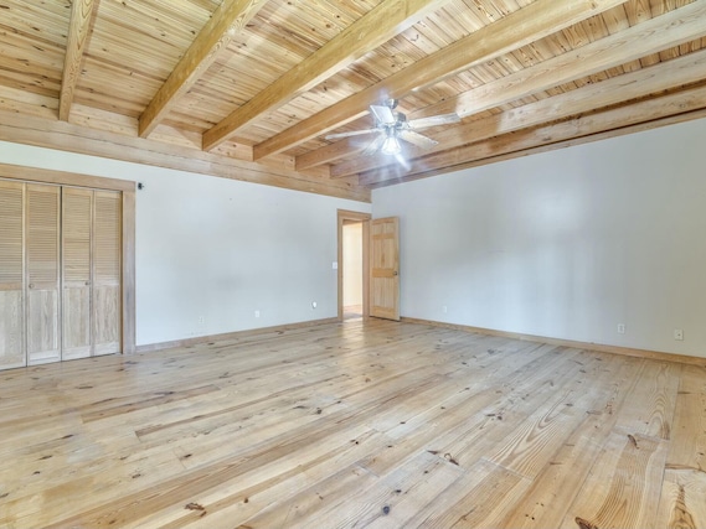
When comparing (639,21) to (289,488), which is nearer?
(289,488)

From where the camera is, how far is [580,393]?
10.1ft

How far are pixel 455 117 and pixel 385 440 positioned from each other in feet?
9.16

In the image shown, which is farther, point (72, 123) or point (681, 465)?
point (72, 123)

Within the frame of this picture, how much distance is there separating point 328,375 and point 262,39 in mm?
3110

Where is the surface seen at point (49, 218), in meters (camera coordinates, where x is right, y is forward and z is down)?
(-3.46, 3.65, -0.52)

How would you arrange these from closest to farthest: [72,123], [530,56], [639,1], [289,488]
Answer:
[289,488]
[639,1]
[530,56]
[72,123]

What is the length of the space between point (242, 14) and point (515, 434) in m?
3.30

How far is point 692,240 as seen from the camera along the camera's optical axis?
405cm

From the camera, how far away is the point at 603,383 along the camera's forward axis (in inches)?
132

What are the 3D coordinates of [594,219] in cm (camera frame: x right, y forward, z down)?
(321, 465, -59)

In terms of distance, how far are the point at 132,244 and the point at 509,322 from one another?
5.49 m

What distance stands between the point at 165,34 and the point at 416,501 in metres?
3.63

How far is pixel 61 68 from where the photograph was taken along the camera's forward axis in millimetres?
3091

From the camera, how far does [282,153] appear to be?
5496 millimetres

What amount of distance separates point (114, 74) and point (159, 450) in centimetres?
343

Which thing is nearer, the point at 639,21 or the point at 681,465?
the point at 681,465

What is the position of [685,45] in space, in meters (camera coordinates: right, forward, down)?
(2.85, 3.03, -1.89)

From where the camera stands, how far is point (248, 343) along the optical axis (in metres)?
4.68

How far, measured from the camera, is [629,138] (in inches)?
173

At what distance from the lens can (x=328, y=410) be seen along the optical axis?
263 centimetres

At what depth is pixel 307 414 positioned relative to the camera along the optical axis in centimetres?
256

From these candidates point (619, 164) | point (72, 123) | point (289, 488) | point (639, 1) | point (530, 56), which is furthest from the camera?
point (619, 164)
